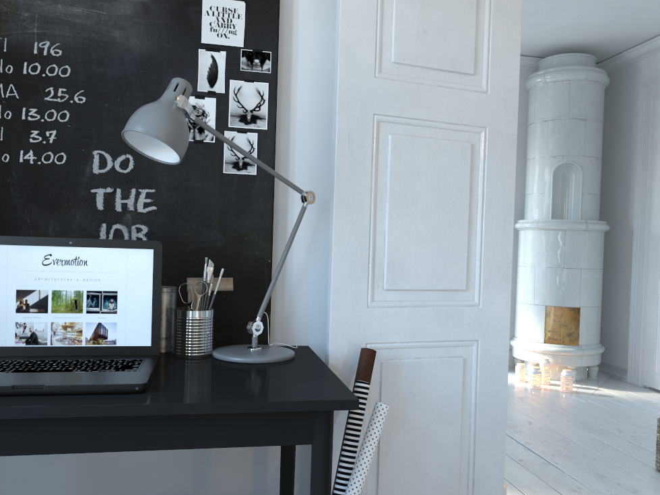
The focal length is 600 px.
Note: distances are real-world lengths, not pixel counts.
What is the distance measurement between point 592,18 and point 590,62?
65 cm

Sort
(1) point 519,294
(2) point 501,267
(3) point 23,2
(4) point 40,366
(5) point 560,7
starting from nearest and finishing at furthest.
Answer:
(4) point 40,366, (3) point 23,2, (2) point 501,267, (5) point 560,7, (1) point 519,294

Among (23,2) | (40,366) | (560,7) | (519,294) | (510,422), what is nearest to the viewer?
(40,366)

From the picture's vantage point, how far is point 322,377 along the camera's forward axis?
142 centimetres

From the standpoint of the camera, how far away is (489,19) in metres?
2.01

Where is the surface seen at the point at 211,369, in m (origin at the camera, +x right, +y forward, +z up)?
(-0.29, 1.47, -0.30)

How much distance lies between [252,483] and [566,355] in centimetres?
363

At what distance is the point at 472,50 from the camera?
1988 mm

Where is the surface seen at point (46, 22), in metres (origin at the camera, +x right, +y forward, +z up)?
(-0.83, 1.77, 0.66)

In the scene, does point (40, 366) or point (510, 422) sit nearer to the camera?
point (40, 366)

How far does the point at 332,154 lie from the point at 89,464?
1228 millimetres

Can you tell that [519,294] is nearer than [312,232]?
No

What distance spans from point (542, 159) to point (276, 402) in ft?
14.5

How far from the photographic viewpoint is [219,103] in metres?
1.87

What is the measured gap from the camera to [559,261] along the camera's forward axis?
4886 millimetres

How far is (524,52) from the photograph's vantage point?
523 cm

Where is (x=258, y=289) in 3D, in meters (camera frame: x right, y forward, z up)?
(-0.23, 1.90, -0.13)

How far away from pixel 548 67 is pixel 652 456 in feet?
10.7

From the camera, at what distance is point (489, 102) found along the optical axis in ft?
6.61

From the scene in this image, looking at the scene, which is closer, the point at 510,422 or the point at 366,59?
the point at 366,59

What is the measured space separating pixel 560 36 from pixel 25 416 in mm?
4864

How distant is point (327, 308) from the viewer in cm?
185

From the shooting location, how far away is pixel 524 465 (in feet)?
9.75
